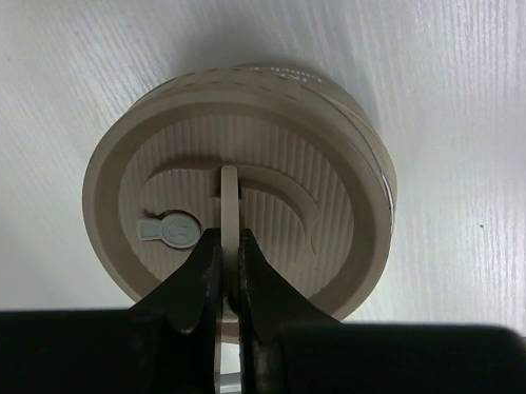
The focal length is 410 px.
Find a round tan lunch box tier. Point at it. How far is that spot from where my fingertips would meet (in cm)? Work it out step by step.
Where the fingertips would meet: pixel (228, 239), depth ≈ 14.9 cm
Round tan lunch box tier: pixel (317, 179), depth ≈ 13.6 cm
Forward = object depth − fingertip depth = 13.6 − 14.9 = -1.3 cm
Right of the fingertips ≈ 2.9 cm
Down from the fingertips ≈ -2.1 cm
Distance = √(forward² + right² + down²) = √((-1.3)² + 2.9² + (-2.1)²) = 3.8 cm
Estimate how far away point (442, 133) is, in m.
0.201
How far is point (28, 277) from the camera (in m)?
0.294
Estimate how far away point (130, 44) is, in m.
0.194
